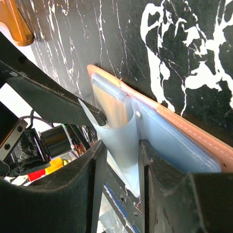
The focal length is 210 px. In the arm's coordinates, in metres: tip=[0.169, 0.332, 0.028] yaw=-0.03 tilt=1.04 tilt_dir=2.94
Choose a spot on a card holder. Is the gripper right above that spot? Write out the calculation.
Card holder: at (217, 150)
Where the gripper would land: (121, 143)
Offset right in the image: about 0.059 m
Offset up in the image: about 0.044 m, ignoring height (the point only appears below the landing spot because of the viewpoint)
Image right, in the arm's axes = (cos(yaw), sin(yaw)) = (cos(-0.03), sin(-0.03)) = (1.000, -0.030)
Image up, in the arm's axes = (-sin(yaw), cos(yaw)) = (0.030, 1.000)
Move = offset right * image right + offset up * image up = 0.059 * (1.000, -0.030) + 0.044 * (0.030, 1.000) = (0.060, 0.042) m
Goal = tip + move = (0.169, 0.332) + (0.060, 0.042) = (0.229, 0.374) m
Length of the move = sqrt(0.060^2 + 0.042^2) = 0.073 m
Lined up (within 0.02 m)? 0.073 >= 0.02, so no
